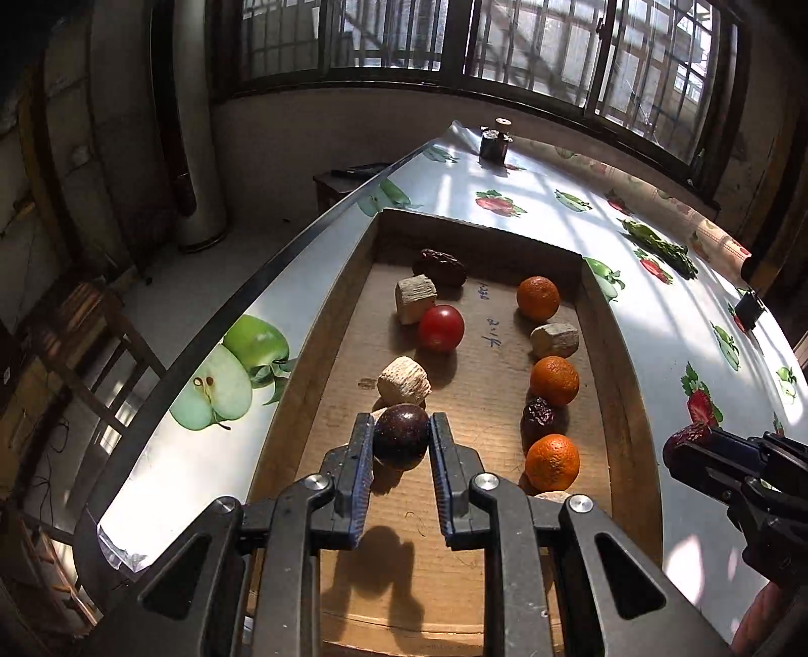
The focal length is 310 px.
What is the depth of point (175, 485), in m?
0.120
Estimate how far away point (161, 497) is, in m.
0.112
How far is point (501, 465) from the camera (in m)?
0.158
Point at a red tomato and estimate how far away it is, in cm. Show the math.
Pixel: (442, 327)
Opposite edges: (436, 350), (447, 305)
Span in the image = √((447 − 436)² + (350 − 305)²) = 46 px
Real span ≈ 3.0 cm
Distance from the camera = focal length × real span / span in the image = 310 × 3.0 / 46 = 20.2 cm
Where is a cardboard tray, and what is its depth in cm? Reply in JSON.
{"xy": [399, 594], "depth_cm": 11.2}
